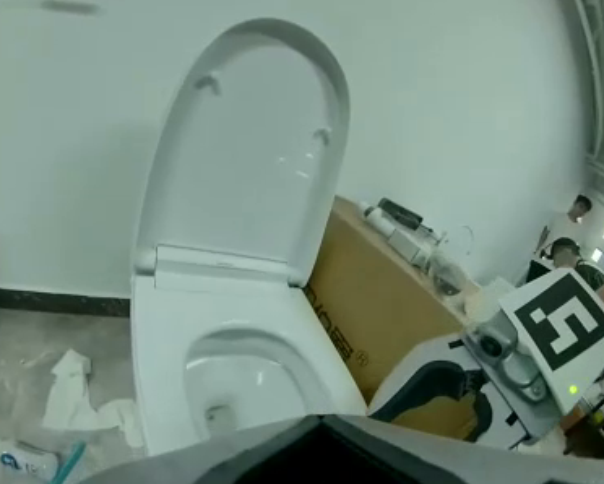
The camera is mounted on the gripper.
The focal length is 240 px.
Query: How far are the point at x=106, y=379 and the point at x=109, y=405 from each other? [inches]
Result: About 3.8 inches, straight-line.
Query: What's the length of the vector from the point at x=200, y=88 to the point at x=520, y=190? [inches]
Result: They're about 74.8 inches apart.
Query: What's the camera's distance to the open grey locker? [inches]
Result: I don't see the open grey locker anywhere in the frame.
